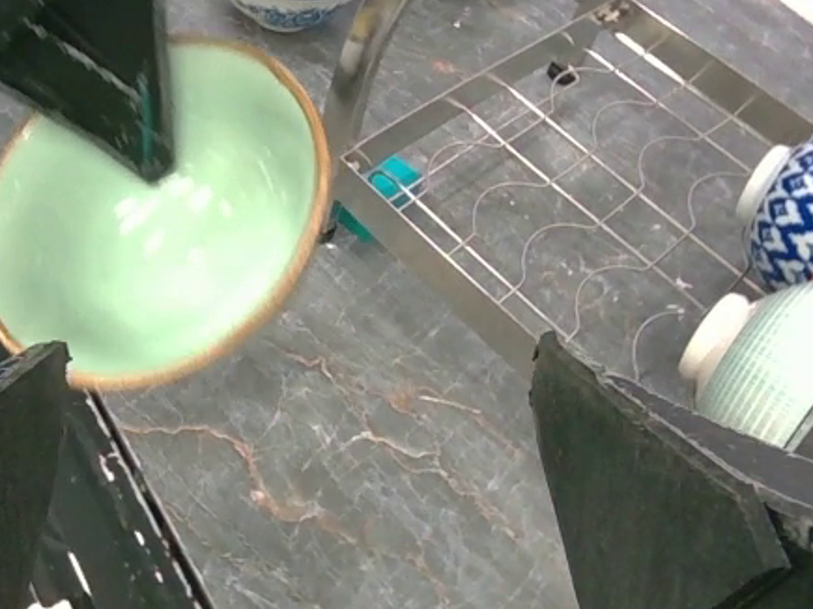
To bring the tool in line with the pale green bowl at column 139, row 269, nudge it left.
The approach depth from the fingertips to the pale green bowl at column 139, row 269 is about 4 inches.
